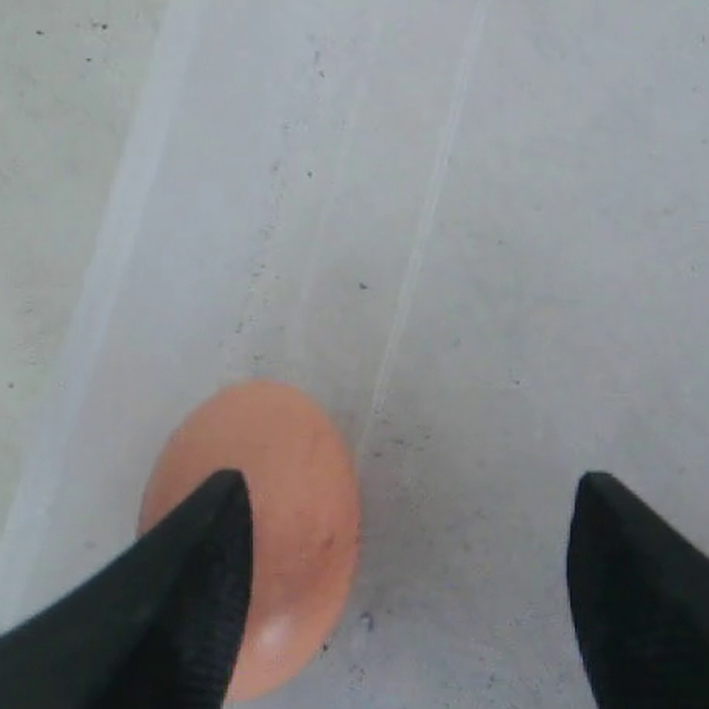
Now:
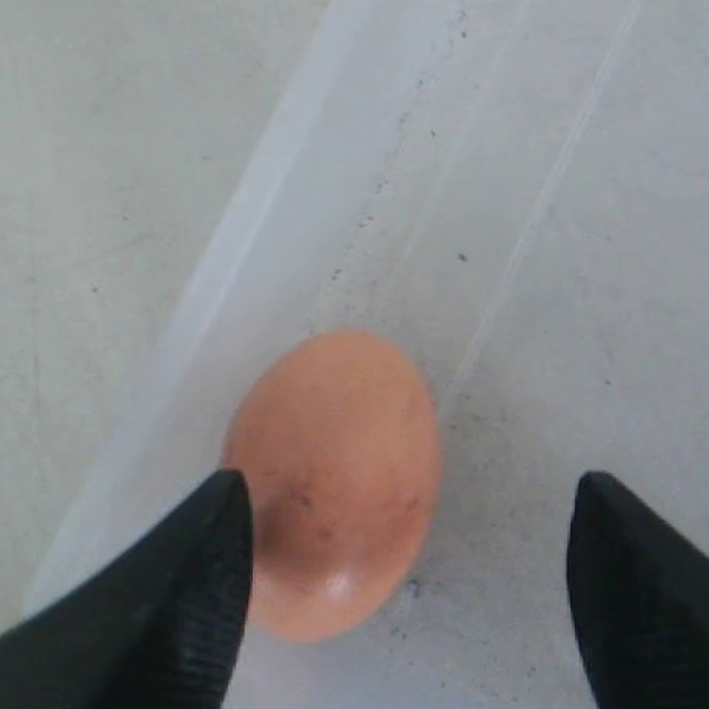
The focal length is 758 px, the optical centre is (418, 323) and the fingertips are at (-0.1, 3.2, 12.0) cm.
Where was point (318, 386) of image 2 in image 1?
[236, 433]
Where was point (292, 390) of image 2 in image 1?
[209, 443]
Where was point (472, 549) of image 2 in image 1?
[416, 570]
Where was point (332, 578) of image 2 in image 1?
[260, 627]
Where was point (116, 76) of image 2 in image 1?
[1, 173]
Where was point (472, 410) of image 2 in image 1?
[393, 434]
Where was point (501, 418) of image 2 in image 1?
[424, 436]
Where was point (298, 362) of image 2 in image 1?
[213, 415]
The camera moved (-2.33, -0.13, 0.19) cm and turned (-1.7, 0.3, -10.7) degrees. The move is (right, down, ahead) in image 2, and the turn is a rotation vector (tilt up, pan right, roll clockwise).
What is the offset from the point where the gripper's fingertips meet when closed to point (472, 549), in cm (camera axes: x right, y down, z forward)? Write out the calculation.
Match in image 1: (416, 570)
Lens distortion: small
With the camera's turn undone = (416, 570) rotated by (1.7, -0.3, 10.7) degrees = (369, 541)
Disparity in x = 369 − 472 = -103 px
Pixels from centre = 369 − 418 = -49 px
Depth = (focal length × move right − pixels from centre × move ahead) / disparity = (758 × (-2.33) − (-49) × 0.19) / (-103) = (-1766.14 − (-9.31)) / (-103) = -1756.83 / (-103) = 17.1 cm
Right of the camera = (x − centre x) × depth / focal length = (472 − 418) × 17.1 / 758 = 1.2 cm
Down from the camera = (y − centre y) × depth / focal length = (549 − 323) × 17.1 / 758 = 5.1 cm
From the fingertips = (right, down, depth) − fingertips = (1.2, 5.1, 17.1) − (-0.1, 3.2, 12.0) = (1.3, 1.9, 5.1) cm
Between the fingers? no
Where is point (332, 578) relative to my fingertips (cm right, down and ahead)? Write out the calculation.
Match in image 1: (260, 627)
Lens distortion: small
With the camera's turn undone = (260, 627) rotated by (1.7, -0.3, 10.7) degrees = (206, 567)
Disparity in x = 206 − 332 = -126 px
Pixels from centre = 206 − 418 = -212 px
Depth = (focal length × move right − pixels from centre × move ahead) / disparity = (758 × (-2.33) − (-212) × 0.19) / (-126) = (-1766.14 − (-40.28)) / (-126) = -1725.86 / (-126) = 13.7 cm
Right of the camera = (x − centre x) × depth / focal length = (332 − 418) × 13.7 / 758 = -1.6 cm
Down from the camera = (y − centre y) × depth / focal length = (578 − 323) × 13.7 / 758 = 4.6 cm
From the fingertips = (right, down, depth) − fingertips = (-1.6, 4.6, 13.7) − (-0.1, 3.2, 12.0) = (-1.5, 1.4, 1.7) cm
Between the fingers? no
